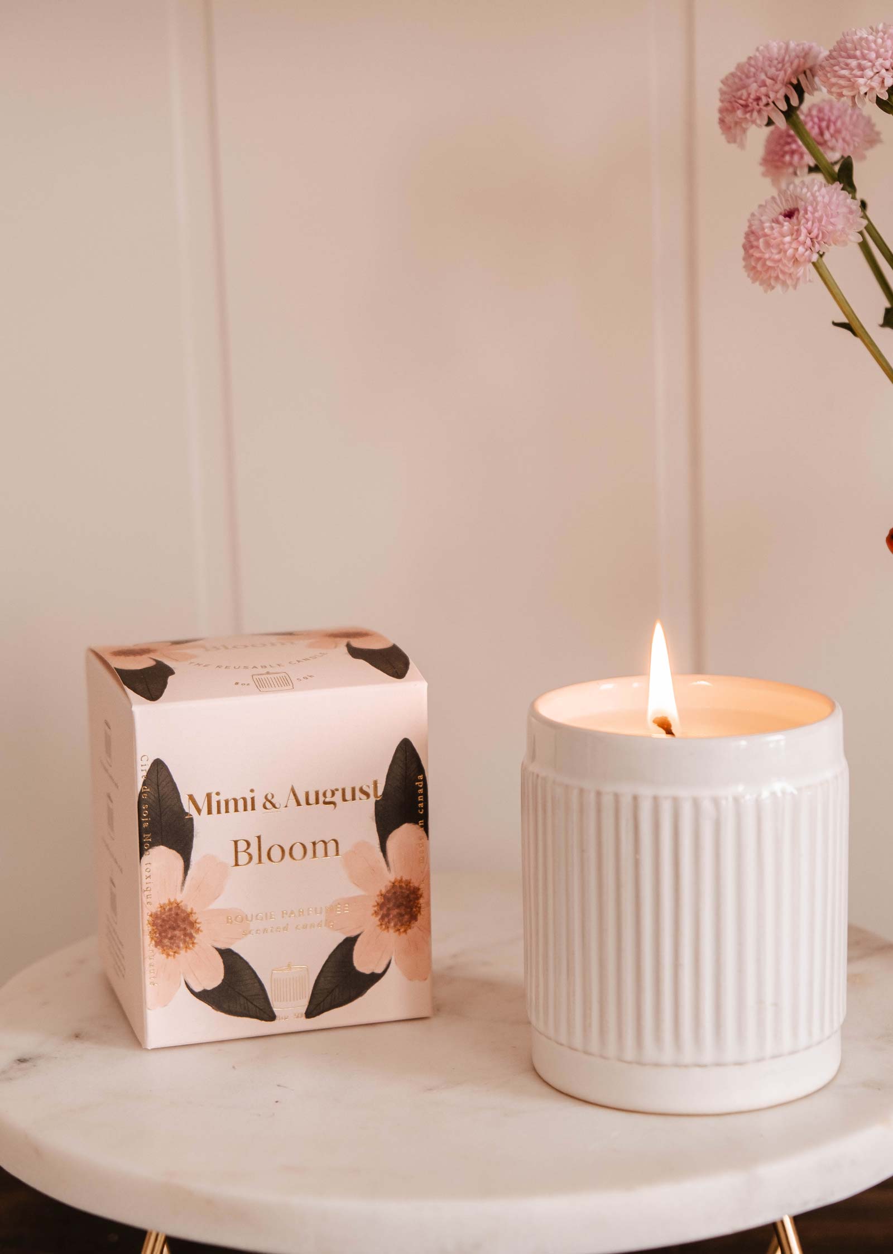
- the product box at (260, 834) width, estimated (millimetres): 93
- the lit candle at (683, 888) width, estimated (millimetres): 81
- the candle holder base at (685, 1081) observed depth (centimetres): 49.3
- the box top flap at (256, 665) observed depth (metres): 0.558
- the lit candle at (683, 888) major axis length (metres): 0.123
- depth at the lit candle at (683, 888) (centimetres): 48.4
